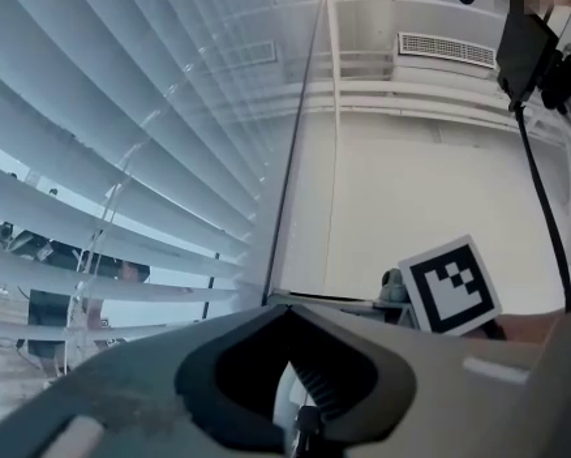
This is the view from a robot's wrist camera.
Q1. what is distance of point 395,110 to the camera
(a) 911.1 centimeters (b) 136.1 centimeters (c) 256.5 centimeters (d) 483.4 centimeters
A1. (b) 136.1 centimeters

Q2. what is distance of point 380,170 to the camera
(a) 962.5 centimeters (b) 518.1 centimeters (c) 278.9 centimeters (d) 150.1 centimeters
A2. (d) 150.1 centimeters

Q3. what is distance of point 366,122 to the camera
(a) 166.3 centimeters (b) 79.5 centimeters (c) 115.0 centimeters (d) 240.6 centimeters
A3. (a) 166.3 centimeters

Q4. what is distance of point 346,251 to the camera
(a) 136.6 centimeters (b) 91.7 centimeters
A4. (a) 136.6 centimeters

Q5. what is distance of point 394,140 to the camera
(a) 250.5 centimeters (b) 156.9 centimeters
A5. (b) 156.9 centimeters

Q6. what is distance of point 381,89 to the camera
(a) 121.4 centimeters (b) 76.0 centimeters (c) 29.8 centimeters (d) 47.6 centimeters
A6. (a) 121.4 centimeters

